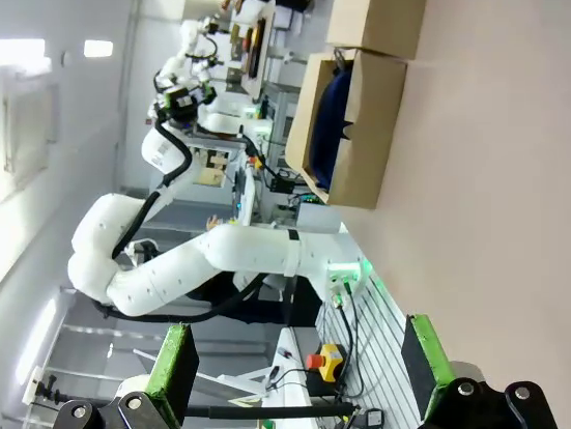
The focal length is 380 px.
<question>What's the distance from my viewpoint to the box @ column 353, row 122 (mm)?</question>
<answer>It's roughly 544 mm from the lens.</answer>
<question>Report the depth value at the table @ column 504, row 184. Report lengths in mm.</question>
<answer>Looks like 330 mm.</answer>
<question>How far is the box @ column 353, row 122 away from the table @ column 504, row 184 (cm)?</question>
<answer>About 26.5 cm.</answer>
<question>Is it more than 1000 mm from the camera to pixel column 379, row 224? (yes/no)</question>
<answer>no</answer>
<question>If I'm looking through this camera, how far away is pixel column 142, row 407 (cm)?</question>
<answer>Around 9.1 cm.</answer>
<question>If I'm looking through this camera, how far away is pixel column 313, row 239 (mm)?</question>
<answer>916 mm or so.</answer>
